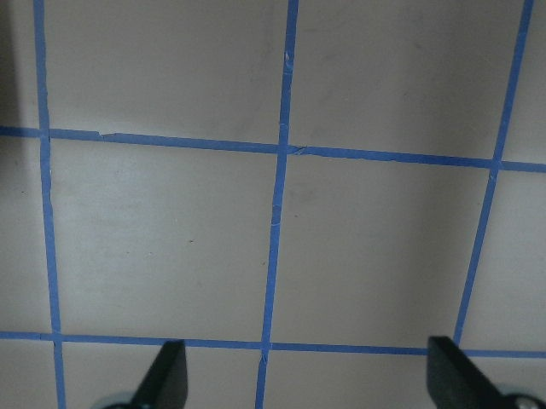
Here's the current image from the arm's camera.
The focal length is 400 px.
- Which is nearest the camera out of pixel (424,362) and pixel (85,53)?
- Pixel (85,53).
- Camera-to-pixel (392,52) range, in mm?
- 405 millimeters.
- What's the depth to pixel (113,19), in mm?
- 383 millimeters.
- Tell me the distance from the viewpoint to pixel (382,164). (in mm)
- 434 millimeters.
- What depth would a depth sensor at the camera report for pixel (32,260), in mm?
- 441 millimeters.
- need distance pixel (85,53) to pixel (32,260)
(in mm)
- 233 millimeters.
